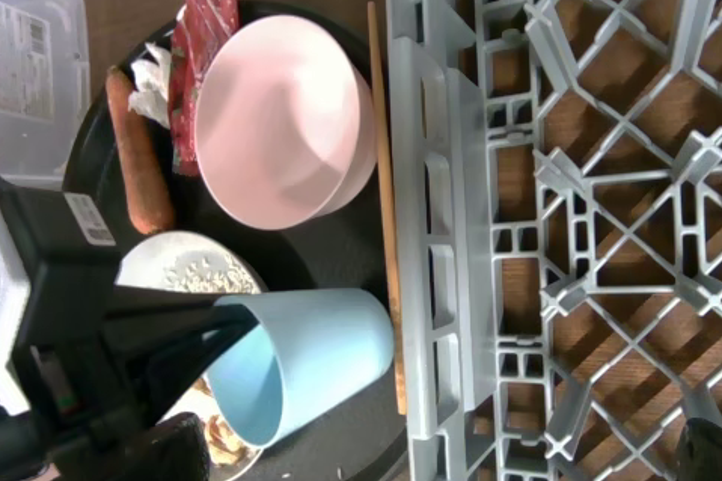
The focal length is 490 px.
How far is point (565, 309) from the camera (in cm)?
24.2
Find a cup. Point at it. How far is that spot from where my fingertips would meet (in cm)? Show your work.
Where the fingertips would meet: pixel (433, 441), depth ≈ 9.5 cm
Cup: pixel (303, 376), depth ≈ 22.9 cm
Ahead = object depth - fingertip depth = 22.9 - 9.5 = 13.4 cm
Right of the fingertips ≈ -6.1 cm
Down from the fingertips ≈ 1.9 cm
Total distance = sqrt(ahead^2 + right^2 + down^2) = sqrt(13.4^2 + (-6.1)^2 + 1.9^2) = 14.8 cm
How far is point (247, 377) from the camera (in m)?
0.264
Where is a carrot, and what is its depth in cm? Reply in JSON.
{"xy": [133, 159], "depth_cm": 35.7}
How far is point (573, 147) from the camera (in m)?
0.256
